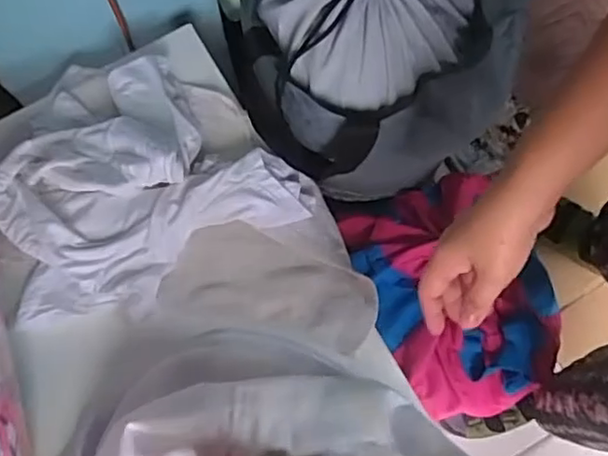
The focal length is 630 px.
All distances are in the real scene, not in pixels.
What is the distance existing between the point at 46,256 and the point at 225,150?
0.24 m

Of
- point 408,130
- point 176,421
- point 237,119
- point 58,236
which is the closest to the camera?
point 176,421

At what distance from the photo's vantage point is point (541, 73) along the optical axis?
133.0 cm

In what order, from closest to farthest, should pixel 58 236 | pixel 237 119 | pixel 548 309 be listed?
1. pixel 58 236
2. pixel 237 119
3. pixel 548 309

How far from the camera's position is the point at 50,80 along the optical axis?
0.85 meters

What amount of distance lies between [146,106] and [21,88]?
211 millimetres

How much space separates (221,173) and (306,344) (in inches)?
8.69

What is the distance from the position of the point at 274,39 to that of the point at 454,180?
443 millimetres

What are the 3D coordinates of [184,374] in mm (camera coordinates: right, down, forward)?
(-134, 164, 705)

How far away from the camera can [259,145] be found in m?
0.77

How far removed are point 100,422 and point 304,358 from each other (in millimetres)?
236

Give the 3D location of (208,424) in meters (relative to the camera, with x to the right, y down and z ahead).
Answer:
(-0.089, 0.183, 0.586)

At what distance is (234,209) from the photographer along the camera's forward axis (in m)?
0.74

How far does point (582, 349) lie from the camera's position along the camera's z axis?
4.020 feet

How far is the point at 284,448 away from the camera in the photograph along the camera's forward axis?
573 millimetres

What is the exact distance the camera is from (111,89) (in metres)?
0.77

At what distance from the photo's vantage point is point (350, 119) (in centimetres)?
60.4

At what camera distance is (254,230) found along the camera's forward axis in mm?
748

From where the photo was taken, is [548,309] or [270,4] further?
[548,309]

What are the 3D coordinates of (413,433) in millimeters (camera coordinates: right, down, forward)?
(111, 209, 640)

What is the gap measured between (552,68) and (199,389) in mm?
1066

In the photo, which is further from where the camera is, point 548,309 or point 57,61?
point 548,309

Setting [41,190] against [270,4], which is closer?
[270,4]
